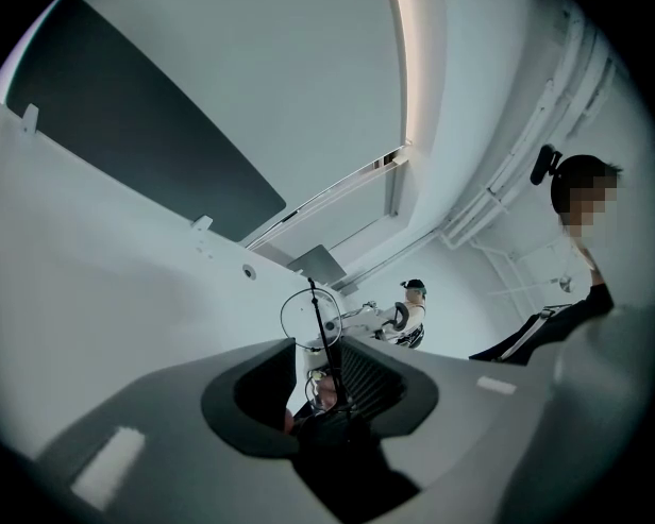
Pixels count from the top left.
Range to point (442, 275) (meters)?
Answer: 2.098 meters
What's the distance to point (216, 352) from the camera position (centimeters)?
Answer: 26.6 centimeters
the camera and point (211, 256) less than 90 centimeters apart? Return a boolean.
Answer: True
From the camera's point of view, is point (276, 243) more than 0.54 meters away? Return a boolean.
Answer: True
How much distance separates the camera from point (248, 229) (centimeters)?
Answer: 50.5 centimeters
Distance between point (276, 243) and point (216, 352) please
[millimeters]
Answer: 811 millimeters
